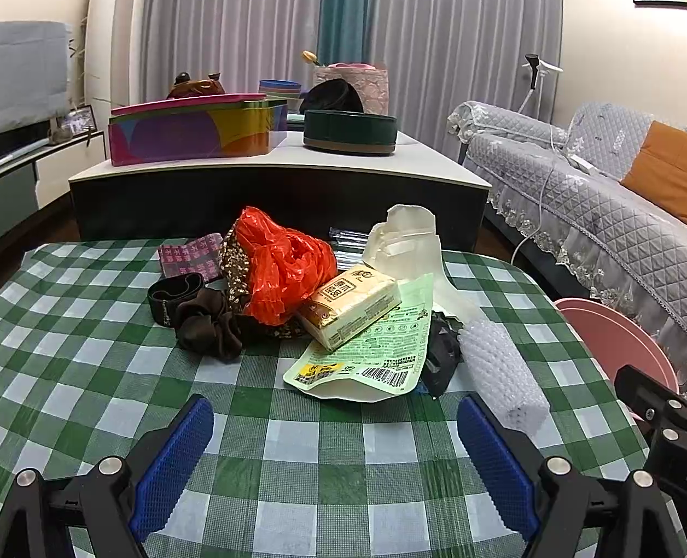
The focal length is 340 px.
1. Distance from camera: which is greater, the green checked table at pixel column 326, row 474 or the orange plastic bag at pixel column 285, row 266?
orange plastic bag
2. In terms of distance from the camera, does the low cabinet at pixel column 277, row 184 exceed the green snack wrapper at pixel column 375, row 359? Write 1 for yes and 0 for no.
1
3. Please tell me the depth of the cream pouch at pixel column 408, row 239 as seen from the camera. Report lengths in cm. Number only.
34.0
